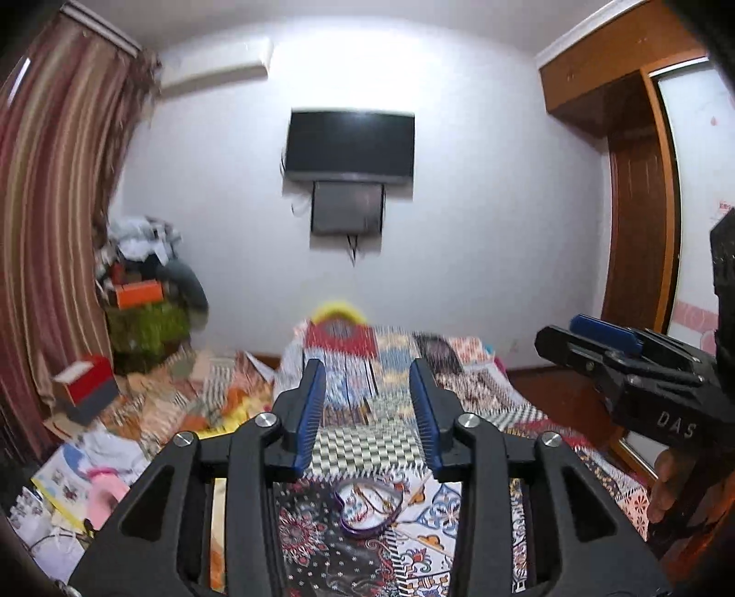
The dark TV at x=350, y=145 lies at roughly 1.43 meters from the camera.
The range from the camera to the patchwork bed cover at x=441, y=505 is 0.34 meters.
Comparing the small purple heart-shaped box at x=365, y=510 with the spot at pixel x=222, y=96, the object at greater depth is the spot at pixel x=222, y=96.
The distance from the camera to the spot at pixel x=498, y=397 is 0.75 meters.
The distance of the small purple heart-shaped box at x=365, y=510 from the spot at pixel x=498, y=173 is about 1.86 meters.
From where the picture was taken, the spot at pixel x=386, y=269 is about 1.66 meters away.
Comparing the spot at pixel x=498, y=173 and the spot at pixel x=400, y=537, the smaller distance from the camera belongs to the spot at pixel x=400, y=537.
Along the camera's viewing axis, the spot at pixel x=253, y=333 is 1.70 meters out.
